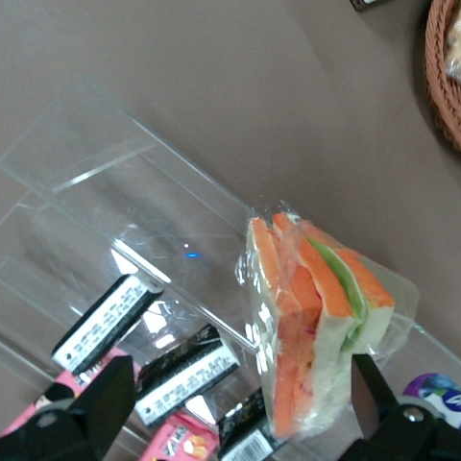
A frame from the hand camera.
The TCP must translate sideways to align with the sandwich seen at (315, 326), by 3.0 cm right.
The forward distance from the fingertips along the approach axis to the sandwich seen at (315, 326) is 1.3 cm.
